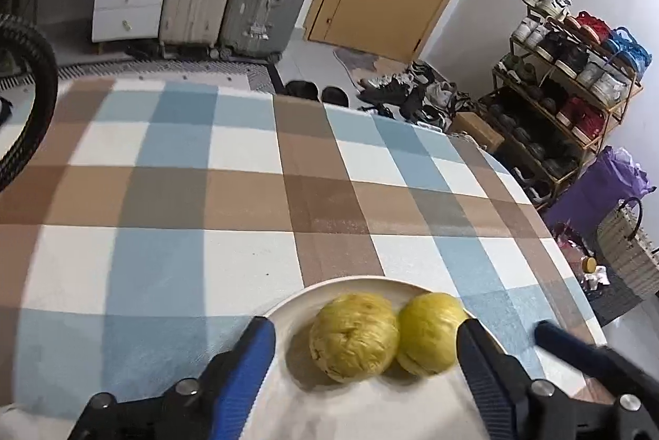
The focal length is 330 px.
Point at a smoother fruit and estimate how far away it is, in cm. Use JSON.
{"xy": [430, 332], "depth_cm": 16.7}
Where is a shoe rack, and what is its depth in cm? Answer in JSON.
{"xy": [570, 76], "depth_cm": 111.5}
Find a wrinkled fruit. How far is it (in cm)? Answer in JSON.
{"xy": [354, 345], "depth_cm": 14.8}
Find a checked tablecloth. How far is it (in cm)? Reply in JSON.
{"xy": [191, 202], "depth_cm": 21.2}
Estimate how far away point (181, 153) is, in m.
0.24
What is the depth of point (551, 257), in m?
0.38
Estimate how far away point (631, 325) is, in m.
1.31
